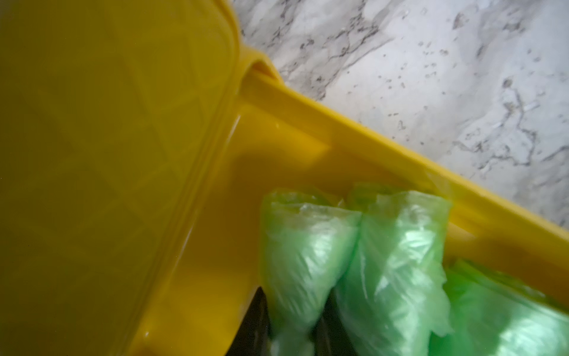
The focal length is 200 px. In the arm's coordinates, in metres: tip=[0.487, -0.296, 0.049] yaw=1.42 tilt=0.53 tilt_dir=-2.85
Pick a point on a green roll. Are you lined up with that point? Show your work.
Green roll: at (295, 262)
Spot straight below the gripper: (287, 294)
Gap right in the picture ≈ 0.010 m
Gap up in the picture ≈ 0.024 m
Picture right, in the arm's axes = (cos(yaw), sin(yaw)) = (cos(1.42), sin(1.42)) = (0.150, 0.989)
Picture up, in the arm's axes = (-sin(yaw), cos(yaw)) = (-0.989, 0.150)
Move = gap right × picture right + gap up × picture up = 0.010 × (0.150, 0.989) + 0.024 × (-0.989, 0.150) = (-0.022, 0.013) m
Target = tip + move = (0.487, -0.296) + (-0.022, 0.013) = (0.465, -0.283) m
Length of the move = √((-0.022)² + 0.013²) = 0.026 m
Lined up (within 0.02 m)? 0.026 ≥ 0.02, so no
